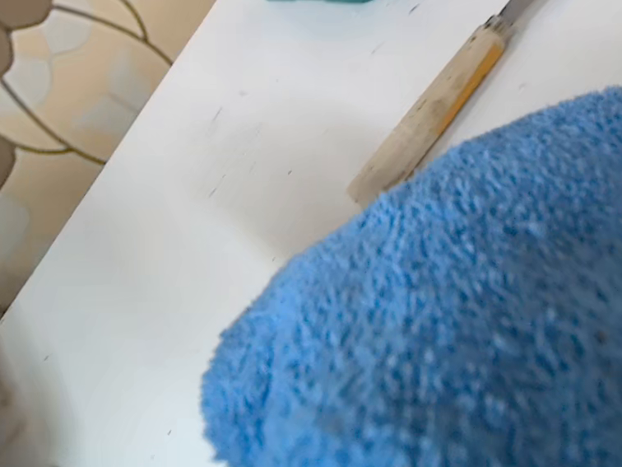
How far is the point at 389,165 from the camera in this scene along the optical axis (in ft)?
1.082

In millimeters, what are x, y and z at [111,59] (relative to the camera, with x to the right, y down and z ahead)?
(-228, -193, 661)

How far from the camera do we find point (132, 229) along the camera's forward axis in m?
0.536

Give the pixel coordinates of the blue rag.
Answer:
[524,339]

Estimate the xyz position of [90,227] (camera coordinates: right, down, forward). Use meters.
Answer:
(-0.216, -0.011, 0.598)

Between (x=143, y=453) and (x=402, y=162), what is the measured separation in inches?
9.74

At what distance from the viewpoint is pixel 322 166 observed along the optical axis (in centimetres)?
39.2

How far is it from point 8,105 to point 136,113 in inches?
5.16

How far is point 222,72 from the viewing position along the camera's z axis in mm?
544

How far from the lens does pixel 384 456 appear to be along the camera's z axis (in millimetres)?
70

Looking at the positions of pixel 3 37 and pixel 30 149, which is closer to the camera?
pixel 3 37

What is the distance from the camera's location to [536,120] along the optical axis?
9.8 cm

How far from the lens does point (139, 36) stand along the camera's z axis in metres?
0.665

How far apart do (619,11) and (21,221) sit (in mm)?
649

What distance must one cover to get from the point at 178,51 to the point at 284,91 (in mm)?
291

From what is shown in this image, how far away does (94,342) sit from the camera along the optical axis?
50.5cm
